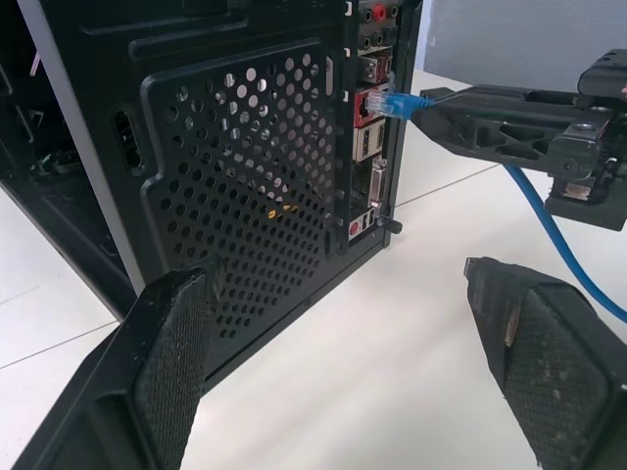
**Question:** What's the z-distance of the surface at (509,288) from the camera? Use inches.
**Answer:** Approximately 3.1 inches.

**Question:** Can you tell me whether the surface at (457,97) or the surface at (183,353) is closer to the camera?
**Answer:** The surface at (183,353).

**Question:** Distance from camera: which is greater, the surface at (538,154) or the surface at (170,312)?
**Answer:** The surface at (538,154).

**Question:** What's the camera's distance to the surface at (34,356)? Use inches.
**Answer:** Approximately 9.5 inches.

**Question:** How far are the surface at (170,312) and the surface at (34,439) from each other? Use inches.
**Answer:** Approximately 1.0 inches.

